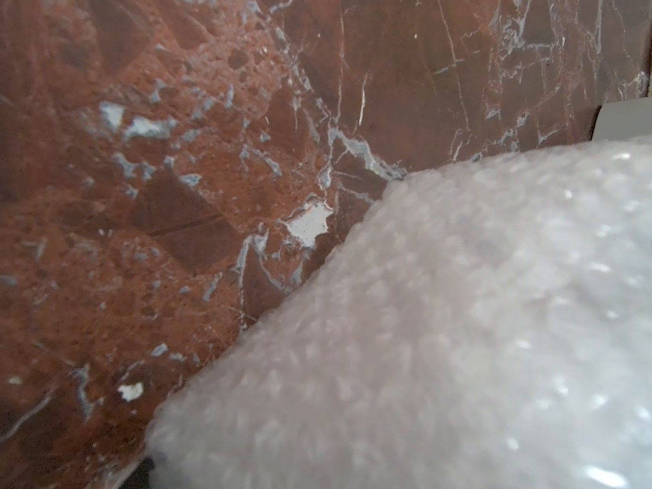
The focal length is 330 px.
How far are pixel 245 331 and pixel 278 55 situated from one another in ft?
0.30

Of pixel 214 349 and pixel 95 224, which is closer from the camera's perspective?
pixel 95 224

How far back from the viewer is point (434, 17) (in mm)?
166

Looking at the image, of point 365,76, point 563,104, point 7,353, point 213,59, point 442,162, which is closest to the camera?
point 7,353

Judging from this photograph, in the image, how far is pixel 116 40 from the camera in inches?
3.35

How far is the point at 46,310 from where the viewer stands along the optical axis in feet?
0.25

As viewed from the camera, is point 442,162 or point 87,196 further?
point 442,162

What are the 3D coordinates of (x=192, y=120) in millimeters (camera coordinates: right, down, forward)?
(-41, -35, 98)

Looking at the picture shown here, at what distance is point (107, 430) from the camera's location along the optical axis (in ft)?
0.28

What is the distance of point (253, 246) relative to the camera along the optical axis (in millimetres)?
112

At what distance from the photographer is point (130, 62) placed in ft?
0.29

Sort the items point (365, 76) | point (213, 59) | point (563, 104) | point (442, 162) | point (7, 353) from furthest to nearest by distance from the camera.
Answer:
point (563, 104) → point (442, 162) → point (365, 76) → point (213, 59) → point (7, 353)

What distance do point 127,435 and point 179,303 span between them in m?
0.04

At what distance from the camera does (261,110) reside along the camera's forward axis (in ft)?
0.37

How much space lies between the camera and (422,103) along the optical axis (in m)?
0.16

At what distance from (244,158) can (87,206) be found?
0.156ft

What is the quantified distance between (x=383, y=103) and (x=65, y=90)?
11.6 cm

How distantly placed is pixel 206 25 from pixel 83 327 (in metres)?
0.09

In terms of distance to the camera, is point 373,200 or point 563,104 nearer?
point 373,200

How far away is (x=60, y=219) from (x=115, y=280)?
0.065ft

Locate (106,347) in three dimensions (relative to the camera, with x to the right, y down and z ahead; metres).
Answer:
(-0.061, 0.027, 0.086)

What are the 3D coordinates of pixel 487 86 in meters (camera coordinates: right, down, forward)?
(0.091, -0.084, 0.197)

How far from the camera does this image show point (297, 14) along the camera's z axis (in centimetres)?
11.9
